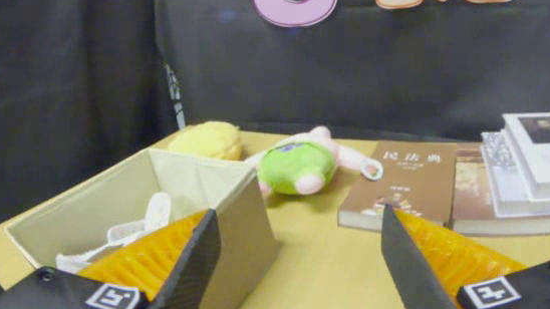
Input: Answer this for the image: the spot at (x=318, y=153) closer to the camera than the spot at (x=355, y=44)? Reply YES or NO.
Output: YES
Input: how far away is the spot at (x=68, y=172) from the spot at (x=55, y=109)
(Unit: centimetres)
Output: A string stretched from the spot at (x=55, y=109) to the spot at (x=68, y=172) would measure 18.6 cm.
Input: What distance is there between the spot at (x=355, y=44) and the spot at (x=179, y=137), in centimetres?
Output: The distance from the spot at (x=355, y=44) to the spot at (x=179, y=137) is 51.5 cm.
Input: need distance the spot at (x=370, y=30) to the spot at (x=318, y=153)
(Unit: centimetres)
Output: Straight-line distance, the spot at (x=370, y=30) to the spot at (x=318, y=153): 43.3 cm.
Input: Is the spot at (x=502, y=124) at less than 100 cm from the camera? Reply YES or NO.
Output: YES
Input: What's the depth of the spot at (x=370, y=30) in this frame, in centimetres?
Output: The z-distance from the camera to the spot at (x=370, y=30) is 75.1 cm.
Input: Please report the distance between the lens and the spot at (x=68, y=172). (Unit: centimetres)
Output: From the lens, the spot at (x=68, y=172) is about 75.2 cm away.
